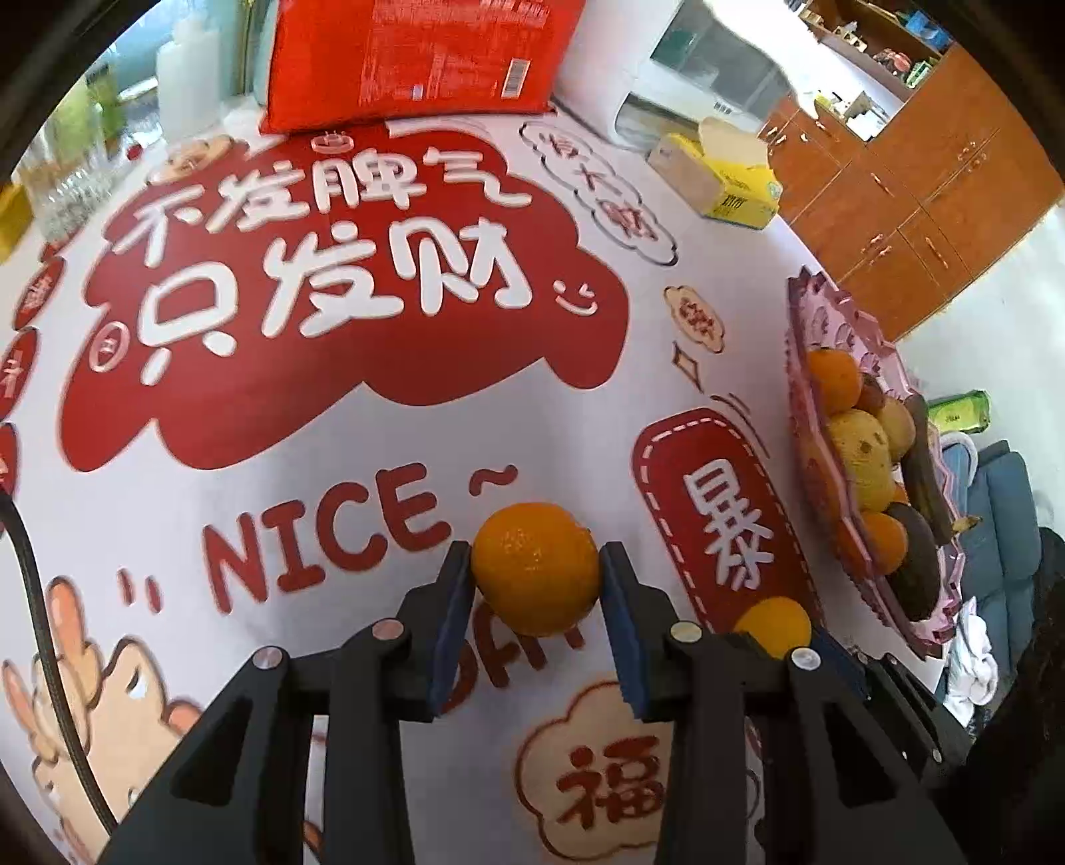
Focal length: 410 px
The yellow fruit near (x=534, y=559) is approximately 3 centimeters in width.
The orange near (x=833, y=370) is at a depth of 18 centimeters.
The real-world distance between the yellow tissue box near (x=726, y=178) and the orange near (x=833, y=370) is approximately 25 centimeters.
